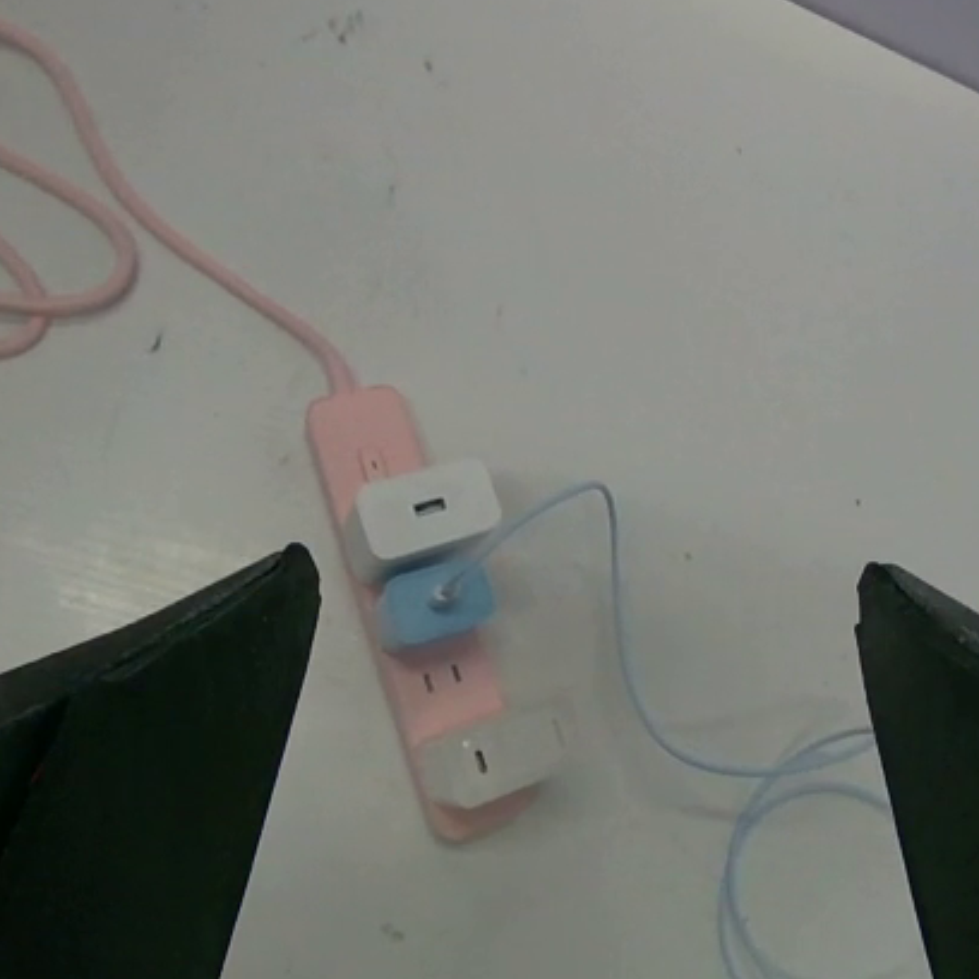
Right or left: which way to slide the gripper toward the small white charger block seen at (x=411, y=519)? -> Left
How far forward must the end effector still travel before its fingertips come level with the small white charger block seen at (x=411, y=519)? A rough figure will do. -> 14 cm
